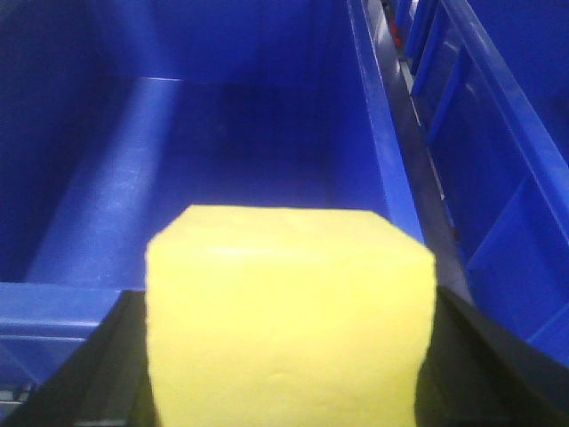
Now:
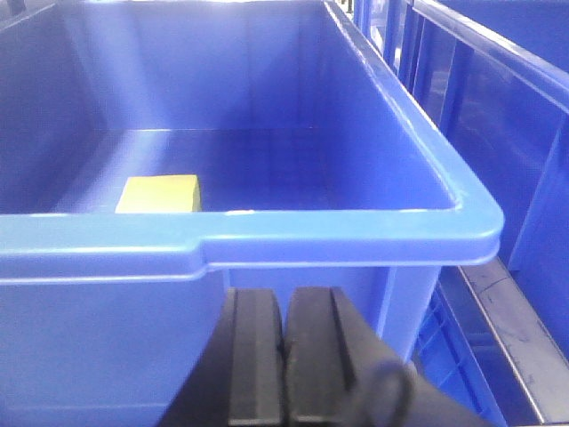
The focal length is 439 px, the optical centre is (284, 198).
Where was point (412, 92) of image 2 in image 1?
[417, 75]
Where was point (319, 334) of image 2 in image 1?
moved
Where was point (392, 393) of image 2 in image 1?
out of view
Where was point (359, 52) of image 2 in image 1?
[365, 73]
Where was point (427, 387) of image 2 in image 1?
on the gripper
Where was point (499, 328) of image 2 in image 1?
hidden
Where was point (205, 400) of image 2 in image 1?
on the gripper
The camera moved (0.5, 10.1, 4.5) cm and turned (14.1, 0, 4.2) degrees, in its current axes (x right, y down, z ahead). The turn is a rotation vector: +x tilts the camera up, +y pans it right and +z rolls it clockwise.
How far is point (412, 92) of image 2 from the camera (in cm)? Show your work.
Same point in image 1: (417, 75)
Lens distortion: small
Without the rotation = (417, 75) rotated by (-14.1, 0, -4.2) degrees = (407, 177)
Parallax in y = 177 - 92 = 85 px
Pixels from centre = 177 - 198 = -21 px
Depth = (focal length * move down - pixels from centre * move ahead) / parallax = (439 * 10.1 - (-21) * 4.5) / 85 = (4433.9 - (-94.5)) / 85 = 4528.4 / 85 = 53.3 cm
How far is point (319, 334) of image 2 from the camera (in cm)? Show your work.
Same point in image 1: it moved, so can't triangulate
Estimated depth: about 9.0 cm
